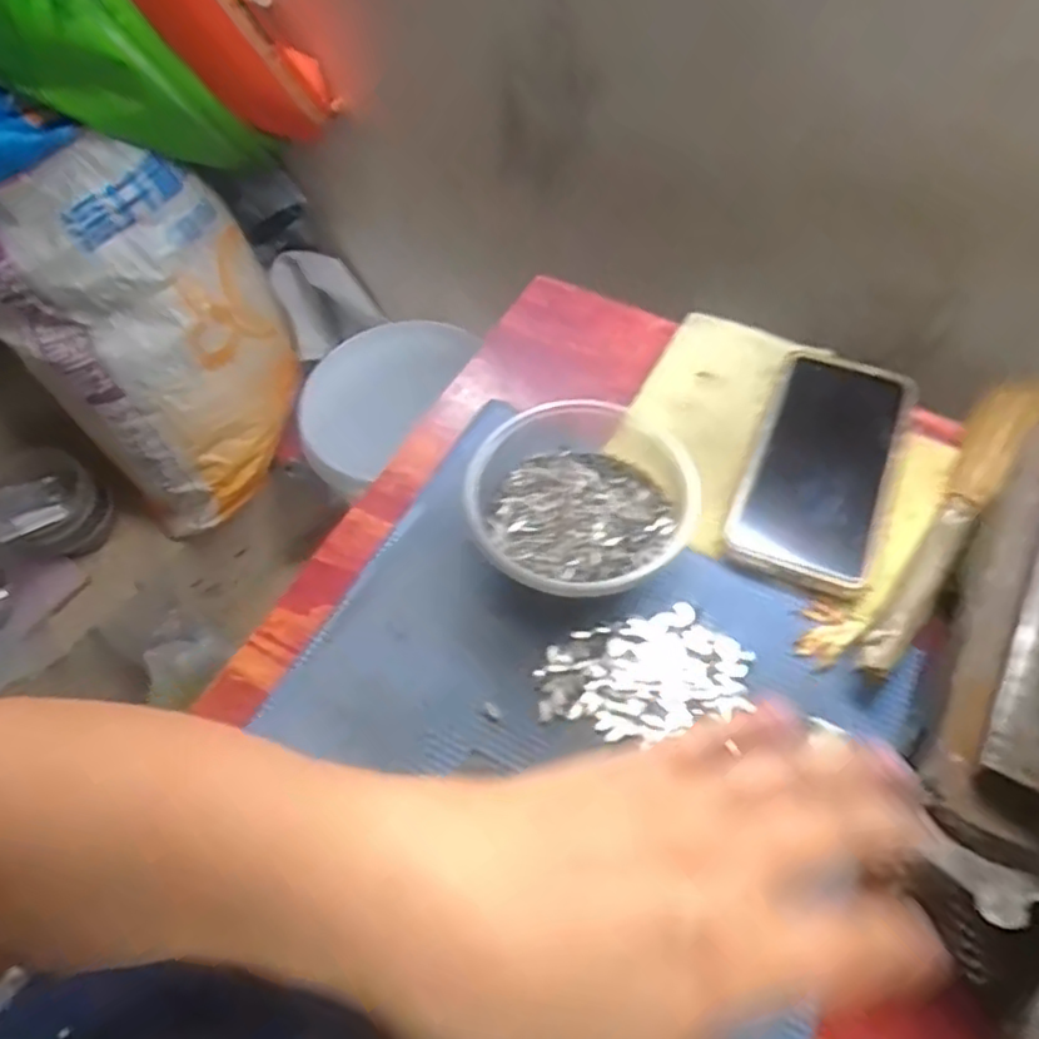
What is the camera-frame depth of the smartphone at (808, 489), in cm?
44.2
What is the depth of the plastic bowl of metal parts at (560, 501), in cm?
41.5
